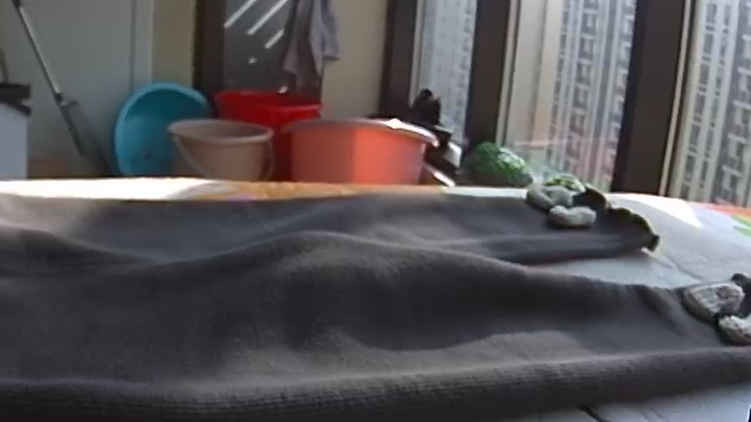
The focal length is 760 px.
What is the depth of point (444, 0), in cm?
224.8
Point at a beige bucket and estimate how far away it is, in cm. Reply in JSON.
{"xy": [213, 147], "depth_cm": 196.4}
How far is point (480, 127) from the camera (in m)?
1.882
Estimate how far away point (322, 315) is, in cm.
29.9
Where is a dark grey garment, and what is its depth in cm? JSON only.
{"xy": [162, 322], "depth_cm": 29.4}
